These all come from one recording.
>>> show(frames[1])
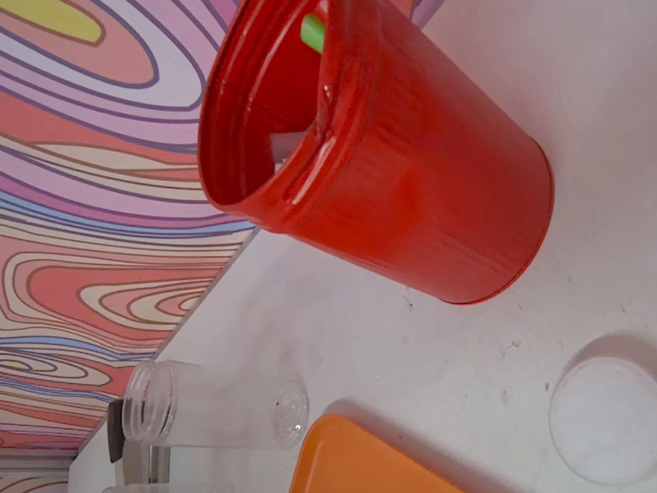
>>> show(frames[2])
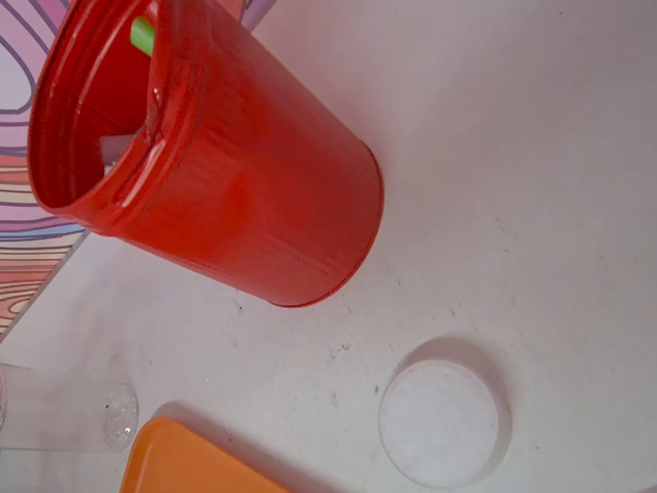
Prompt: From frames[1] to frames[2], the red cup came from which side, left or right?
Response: right

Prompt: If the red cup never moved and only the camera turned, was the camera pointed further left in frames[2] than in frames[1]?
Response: no

